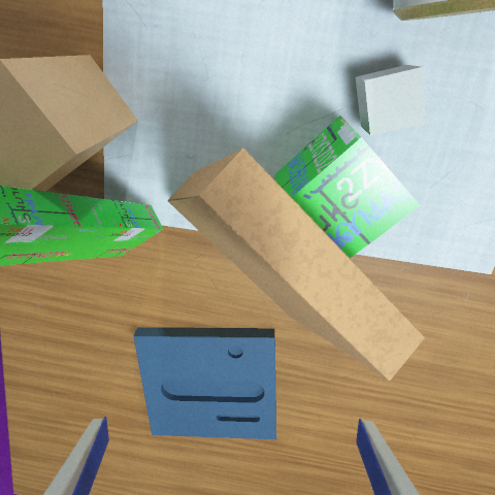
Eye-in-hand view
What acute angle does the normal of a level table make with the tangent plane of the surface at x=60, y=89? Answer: 0°
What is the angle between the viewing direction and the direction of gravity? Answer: 25°
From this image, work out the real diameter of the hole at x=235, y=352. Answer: 12 millimeters
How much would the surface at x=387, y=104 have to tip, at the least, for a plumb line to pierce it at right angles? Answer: 0°
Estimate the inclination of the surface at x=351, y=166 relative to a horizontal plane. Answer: 0°
